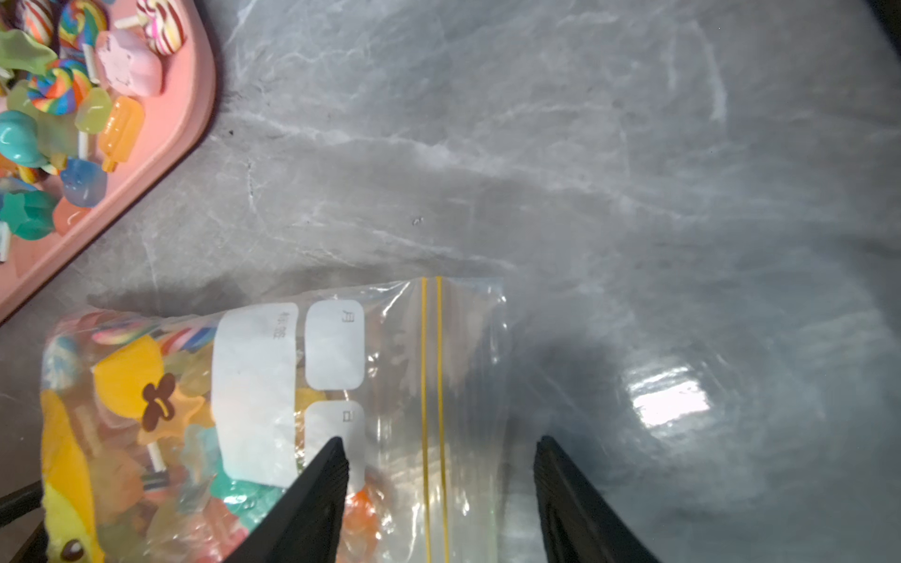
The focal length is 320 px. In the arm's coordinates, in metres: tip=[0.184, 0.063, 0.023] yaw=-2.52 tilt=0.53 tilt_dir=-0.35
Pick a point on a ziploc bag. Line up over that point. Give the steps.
Ziploc bag: at (192, 409)
Spot straight below the gripper: (457, 428)
Offset right in the image: about -0.083 m
Offset up in the image: about 0.008 m
Image right, in the arm's axes = (cos(yaw), sin(yaw)) = (cos(-2.52), sin(-2.52)) = (-0.813, -0.582)
Image up, in the arm's axes = (-sin(yaw), cos(yaw)) = (0.582, -0.813)
Move = offset right * image right + offset up * image up = -0.083 * (-0.813, -0.582) + 0.008 * (0.582, -0.813) = (0.072, 0.042) m
Goal = tip + move = (0.184, 0.063) + (0.072, 0.042) = (0.256, 0.105) m
Distance to move = sqrt(0.072^2 + 0.042^2) = 0.083 m
Lined up already (within 0.02 m)? 0.083 >= 0.02, so no
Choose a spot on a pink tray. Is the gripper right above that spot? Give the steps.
Pink tray: at (157, 157)
Spot straight below the gripper: (457, 428)
Offset right in the image: about -0.130 m
Offset up in the image: about 0.095 m
Image right, in the arm's axes = (cos(yaw), sin(yaw)) = (cos(-2.52), sin(-2.52)) = (-0.813, -0.582)
Image up, in the arm's axes = (-sin(yaw), cos(yaw)) = (0.582, -0.813)
Move = offset right * image right + offset up * image up = -0.130 * (-0.813, -0.582) + 0.095 * (0.582, -0.813) = (0.161, -0.002) m
Goal = tip + move = (0.184, 0.063) + (0.161, -0.002) = (0.345, 0.061) m
Distance to move = sqrt(0.161^2 + (-0.002)^2) = 0.161 m
Lined up (within 0.02 m)? 0.161 >= 0.02, so no
